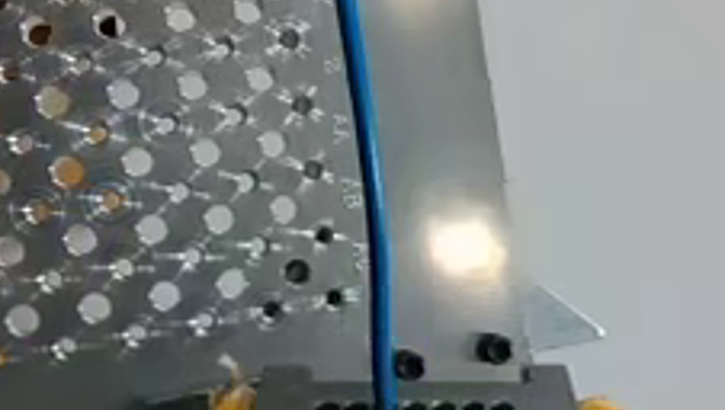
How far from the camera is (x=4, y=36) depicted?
0.28m

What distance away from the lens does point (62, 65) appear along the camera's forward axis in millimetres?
284

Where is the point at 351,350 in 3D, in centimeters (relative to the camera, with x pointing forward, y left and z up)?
(29.7, 0.4, -4.5)

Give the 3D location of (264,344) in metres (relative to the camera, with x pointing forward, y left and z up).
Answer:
(0.292, 0.030, -0.042)

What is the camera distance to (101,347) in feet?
0.93

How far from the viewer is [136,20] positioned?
11.37 inches

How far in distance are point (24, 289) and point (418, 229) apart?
0.386ft

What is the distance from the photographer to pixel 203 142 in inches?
11.45

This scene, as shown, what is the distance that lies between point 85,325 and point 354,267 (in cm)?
8.1

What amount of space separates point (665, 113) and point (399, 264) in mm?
114

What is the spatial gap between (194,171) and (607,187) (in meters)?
0.14

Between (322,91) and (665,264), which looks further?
(665,264)

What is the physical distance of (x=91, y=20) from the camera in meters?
0.29

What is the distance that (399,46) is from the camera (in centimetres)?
30.4

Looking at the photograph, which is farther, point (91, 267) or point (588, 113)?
point (588, 113)

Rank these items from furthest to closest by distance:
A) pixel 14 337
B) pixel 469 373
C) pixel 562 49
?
pixel 562 49 → pixel 469 373 → pixel 14 337

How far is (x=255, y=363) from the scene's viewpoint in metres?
0.29

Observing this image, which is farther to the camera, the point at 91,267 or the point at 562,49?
the point at 562,49

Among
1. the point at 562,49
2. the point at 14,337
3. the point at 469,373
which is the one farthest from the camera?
the point at 562,49

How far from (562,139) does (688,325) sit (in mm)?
82

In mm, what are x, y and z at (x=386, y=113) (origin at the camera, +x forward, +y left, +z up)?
(302, -8, 28)

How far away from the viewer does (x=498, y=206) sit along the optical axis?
30.8 cm
